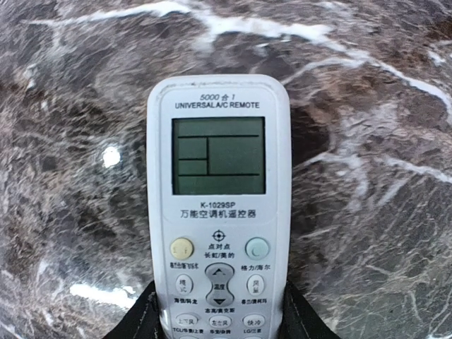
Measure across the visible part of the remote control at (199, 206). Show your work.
Physical size ≈ 4.8 cm
Edge pixels: (147, 206), (290, 206)
Apparent size = 290 - 147 = 143 px
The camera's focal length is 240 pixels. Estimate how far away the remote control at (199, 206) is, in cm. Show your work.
Distance = focal length * physical size / apparent size = 240 * 4.8 / 143 = 8.1 cm
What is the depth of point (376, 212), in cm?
9.3
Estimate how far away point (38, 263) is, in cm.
11.5
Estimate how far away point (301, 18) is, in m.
0.09
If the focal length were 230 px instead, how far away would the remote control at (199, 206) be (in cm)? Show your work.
Distance = focal length * physical size / apparent size = 230 * 4.8 / 143 = 7.7 cm
